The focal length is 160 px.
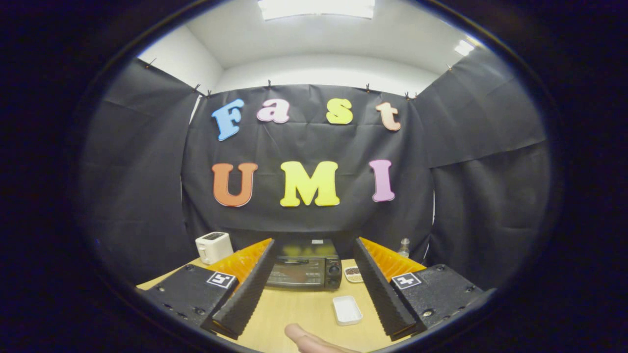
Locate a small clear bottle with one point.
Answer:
(404, 247)

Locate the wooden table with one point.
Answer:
(294, 314)

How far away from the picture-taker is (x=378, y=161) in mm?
961

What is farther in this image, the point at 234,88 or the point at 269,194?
the point at 234,88

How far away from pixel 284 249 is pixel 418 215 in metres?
0.895

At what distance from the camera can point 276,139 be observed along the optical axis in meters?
0.959

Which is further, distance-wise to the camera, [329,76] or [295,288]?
[329,76]

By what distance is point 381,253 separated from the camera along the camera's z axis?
105mm

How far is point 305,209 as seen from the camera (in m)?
0.897

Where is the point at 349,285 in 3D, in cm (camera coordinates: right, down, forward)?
(13.0, 51.7, 51.4)

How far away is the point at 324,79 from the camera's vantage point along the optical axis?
1.064m

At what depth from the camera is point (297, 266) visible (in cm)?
48.9

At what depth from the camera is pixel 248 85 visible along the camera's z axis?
1.021m

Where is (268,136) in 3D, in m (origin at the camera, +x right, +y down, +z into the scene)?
(-0.324, -0.321, 0.958)

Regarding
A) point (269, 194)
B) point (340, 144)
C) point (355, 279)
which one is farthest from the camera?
point (340, 144)

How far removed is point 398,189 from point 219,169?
1.180 metres

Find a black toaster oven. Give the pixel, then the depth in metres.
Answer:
[305, 267], 0.480 metres

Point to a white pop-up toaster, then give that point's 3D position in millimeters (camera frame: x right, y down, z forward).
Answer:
[214, 247], at (-501, 374, 563)

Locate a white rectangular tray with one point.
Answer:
[347, 310]

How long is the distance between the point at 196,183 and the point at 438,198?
1.649 metres

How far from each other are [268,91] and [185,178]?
97.5 centimetres

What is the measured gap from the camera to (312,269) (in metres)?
0.475
